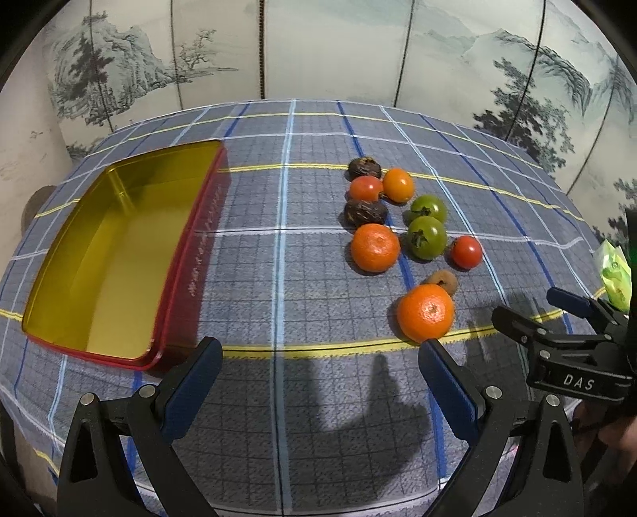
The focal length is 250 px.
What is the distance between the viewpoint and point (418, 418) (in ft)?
0.408

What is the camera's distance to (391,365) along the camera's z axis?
14.8 centimetres

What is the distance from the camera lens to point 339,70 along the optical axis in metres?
0.646

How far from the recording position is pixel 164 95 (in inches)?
30.17

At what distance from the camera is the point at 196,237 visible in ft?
0.524

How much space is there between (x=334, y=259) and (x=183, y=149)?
21.3 cm

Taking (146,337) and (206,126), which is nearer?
(146,337)

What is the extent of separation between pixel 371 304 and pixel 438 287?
0.051 metres

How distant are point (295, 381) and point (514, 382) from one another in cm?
17.8

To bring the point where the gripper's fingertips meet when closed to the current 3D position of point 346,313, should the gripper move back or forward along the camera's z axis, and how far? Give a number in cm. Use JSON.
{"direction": "forward", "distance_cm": 4.0}

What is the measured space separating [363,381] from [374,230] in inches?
4.22

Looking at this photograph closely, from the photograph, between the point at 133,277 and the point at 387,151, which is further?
the point at 387,151

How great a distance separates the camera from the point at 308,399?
0.439 feet

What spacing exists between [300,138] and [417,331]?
0.316 m

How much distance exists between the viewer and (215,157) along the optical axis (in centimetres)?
20.0

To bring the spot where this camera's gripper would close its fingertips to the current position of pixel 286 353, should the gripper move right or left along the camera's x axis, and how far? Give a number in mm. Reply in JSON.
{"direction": "left", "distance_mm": 20}

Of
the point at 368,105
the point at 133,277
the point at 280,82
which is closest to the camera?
the point at 133,277

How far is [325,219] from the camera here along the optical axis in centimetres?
22.6

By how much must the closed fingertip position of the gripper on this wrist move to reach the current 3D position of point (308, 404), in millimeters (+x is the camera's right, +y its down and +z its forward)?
(-6, 47, 1)

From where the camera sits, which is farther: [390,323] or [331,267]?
[331,267]

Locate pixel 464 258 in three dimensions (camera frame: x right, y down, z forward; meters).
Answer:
(0.128, -0.009, 0.187)

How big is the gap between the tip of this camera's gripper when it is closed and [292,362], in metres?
0.034

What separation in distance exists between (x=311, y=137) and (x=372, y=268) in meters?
0.259

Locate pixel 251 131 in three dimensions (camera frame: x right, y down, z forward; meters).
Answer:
(-0.111, -0.229, 0.350)

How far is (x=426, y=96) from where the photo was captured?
26.74 inches

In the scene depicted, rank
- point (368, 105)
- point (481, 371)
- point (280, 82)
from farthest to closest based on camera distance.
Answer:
point (280, 82) → point (368, 105) → point (481, 371)

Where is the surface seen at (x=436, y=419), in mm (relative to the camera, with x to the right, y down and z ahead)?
(77, 98, 124)
